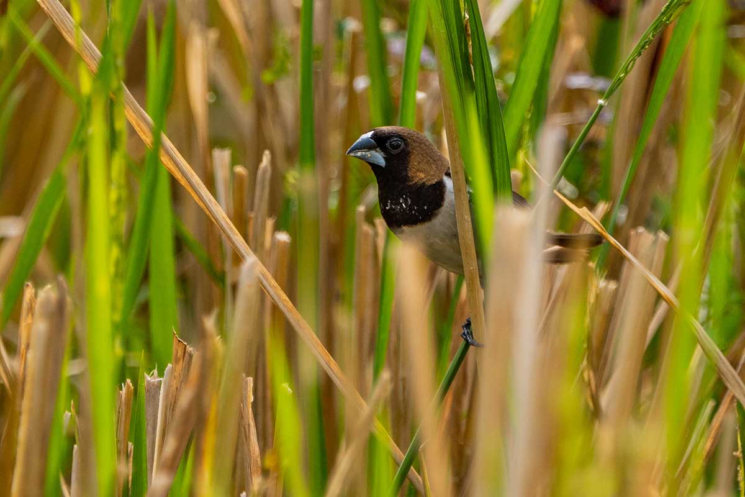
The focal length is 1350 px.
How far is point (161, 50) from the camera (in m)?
0.541
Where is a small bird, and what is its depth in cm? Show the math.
Position in the image: (433, 200)
Opposite edges: (351, 148), (574, 260)
Size in the image = sqrt((574 - 351)**2 + (260 - 148)**2) = 250 px
True size ~ 11.0 cm
Depth = focal length * true size / size in the image = 1350 * 11.0 / 250 = 59.4 cm
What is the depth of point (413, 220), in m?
0.588
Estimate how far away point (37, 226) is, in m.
0.554
